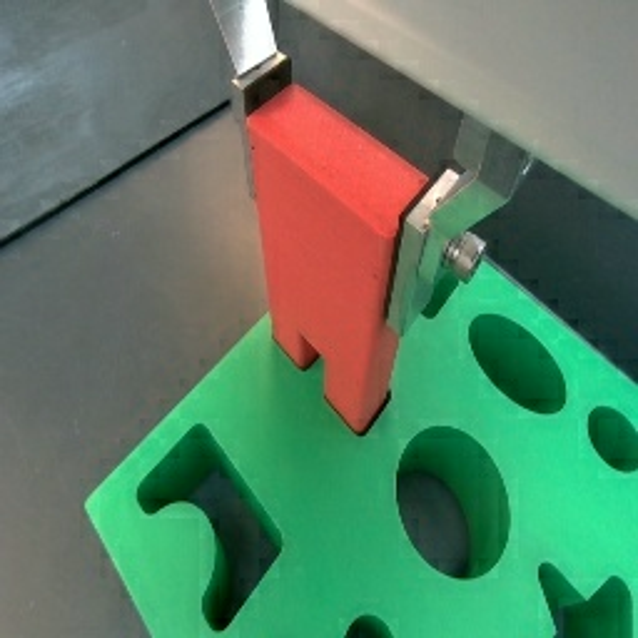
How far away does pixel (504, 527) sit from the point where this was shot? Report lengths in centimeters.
About 17.5 centimetres.
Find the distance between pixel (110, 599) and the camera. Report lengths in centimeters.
Maybe 20.2 centimetres.
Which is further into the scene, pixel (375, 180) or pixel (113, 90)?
Farther: pixel (113, 90)
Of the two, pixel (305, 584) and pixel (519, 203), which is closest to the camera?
Pixel (305, 584), it seems.
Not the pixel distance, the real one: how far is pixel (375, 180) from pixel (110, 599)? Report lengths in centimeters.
About 20.8 centimetres.
